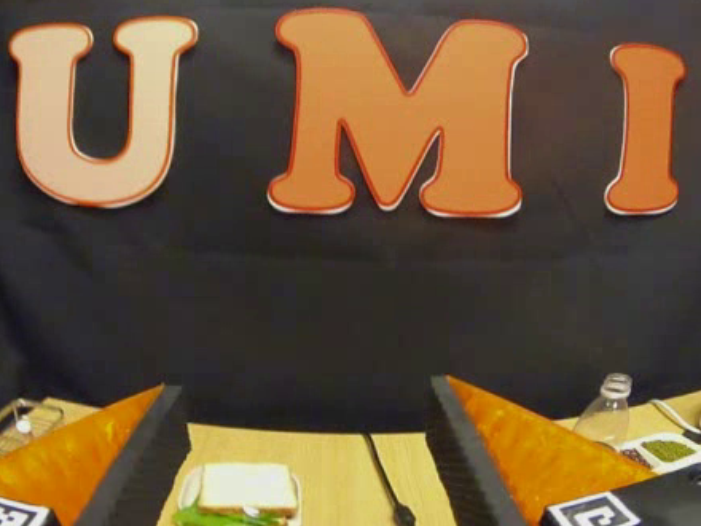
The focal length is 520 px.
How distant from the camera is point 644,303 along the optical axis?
2.391 feet

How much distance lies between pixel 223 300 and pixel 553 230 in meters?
0.480

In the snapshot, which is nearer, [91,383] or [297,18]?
[297,18]

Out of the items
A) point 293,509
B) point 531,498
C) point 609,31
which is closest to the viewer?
point 531,498

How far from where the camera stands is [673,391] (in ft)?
2.691

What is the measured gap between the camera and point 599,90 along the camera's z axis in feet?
2.096

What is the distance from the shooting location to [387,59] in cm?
61.5

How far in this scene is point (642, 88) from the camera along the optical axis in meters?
0.641

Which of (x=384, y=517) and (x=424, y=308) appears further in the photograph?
(x=424, y=308)

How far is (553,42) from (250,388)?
732mm

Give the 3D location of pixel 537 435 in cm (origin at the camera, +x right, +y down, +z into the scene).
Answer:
(4.8, 5.2, 11.8)

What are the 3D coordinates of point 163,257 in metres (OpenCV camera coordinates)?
(-0.264, -0.002, 0.691)

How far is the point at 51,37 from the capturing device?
59.4cm

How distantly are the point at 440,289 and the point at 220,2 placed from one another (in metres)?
0.550

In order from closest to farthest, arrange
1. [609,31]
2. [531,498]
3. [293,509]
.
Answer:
[531,498] < [293,509] < [609,31]

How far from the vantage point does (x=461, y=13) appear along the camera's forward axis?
2.021 feet

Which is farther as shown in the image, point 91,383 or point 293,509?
point 91,383

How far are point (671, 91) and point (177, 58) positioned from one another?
75.1 cm

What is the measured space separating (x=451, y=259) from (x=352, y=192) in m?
0.173

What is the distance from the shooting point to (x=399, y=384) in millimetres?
762

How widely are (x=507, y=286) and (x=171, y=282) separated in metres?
0.479

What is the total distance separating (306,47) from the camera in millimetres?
604

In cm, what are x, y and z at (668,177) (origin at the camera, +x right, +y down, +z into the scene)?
(50.2, -12.0, 67.8)
